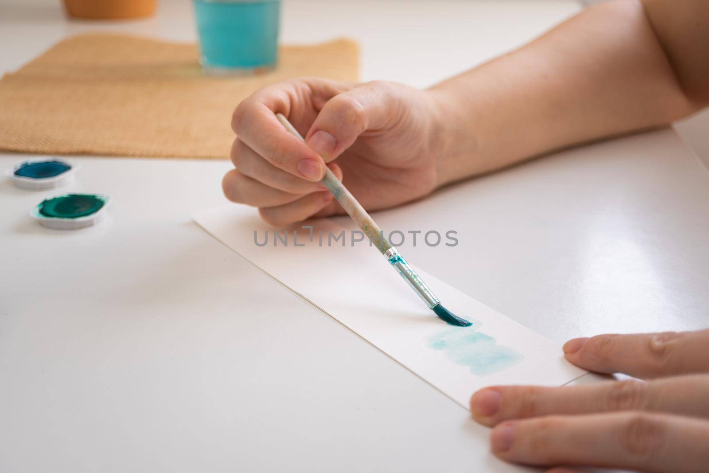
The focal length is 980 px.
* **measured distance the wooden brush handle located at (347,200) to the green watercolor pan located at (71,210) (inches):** 5
